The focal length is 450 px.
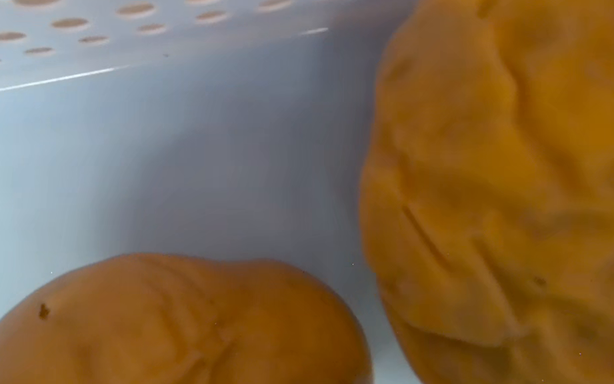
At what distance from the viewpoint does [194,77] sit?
0.121m

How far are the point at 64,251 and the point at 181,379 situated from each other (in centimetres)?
6.9

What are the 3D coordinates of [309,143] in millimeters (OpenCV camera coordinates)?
(-1, -13, 127)

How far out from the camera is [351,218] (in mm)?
130

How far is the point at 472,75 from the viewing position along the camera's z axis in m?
0.090

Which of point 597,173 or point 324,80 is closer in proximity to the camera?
point 597,173

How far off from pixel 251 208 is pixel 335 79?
39 mm

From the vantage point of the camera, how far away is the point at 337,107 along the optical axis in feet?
0.416

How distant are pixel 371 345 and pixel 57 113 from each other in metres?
0.107

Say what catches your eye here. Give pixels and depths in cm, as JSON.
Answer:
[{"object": "wrinkled potato", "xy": [541, 211], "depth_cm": 8.6}, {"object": "held potato", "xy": [161, 378], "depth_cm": 7.4}]

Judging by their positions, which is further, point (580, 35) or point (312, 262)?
point (312, 262)

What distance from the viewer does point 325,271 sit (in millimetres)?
131

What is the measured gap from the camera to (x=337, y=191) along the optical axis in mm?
129

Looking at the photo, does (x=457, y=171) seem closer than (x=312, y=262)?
Yes

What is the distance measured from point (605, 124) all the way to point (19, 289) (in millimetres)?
141

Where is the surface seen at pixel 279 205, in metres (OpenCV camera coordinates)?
(-0.008, 0.003, 0.128)

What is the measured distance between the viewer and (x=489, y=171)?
0.088 m

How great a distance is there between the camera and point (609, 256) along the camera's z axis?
8.6 centimetres
